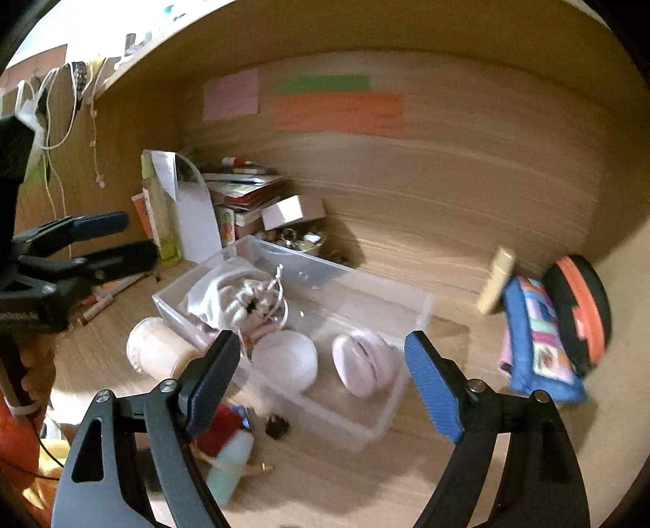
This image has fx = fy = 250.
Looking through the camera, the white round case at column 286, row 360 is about 22.4 centimeters away.
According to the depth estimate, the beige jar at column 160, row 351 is 19.6 centimeters from the camera.
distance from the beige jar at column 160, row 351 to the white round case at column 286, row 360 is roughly 12.6 centimeters
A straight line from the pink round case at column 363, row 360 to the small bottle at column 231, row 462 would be 13.8 centimeters long.
